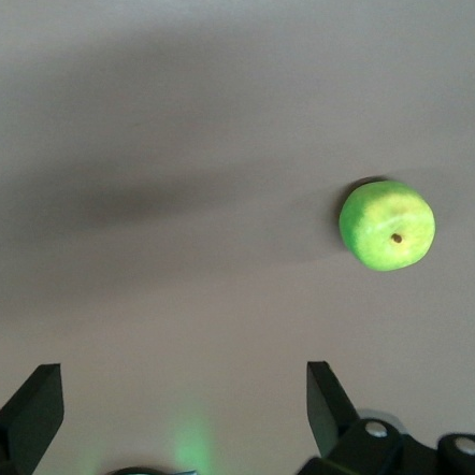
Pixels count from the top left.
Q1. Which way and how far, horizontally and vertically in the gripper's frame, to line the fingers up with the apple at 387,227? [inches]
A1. right 6.4 in, up 1.2 in

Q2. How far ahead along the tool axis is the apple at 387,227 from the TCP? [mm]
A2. about 197 mm

